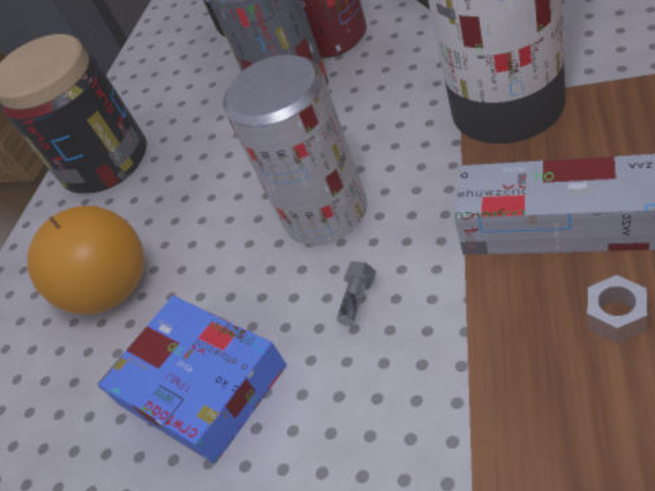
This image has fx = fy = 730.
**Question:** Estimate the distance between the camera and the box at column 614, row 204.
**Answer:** ~0.425 m

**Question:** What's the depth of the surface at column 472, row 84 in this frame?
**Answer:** ~0.505 m

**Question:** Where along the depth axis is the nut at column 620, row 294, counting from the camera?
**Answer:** ~0.420 m

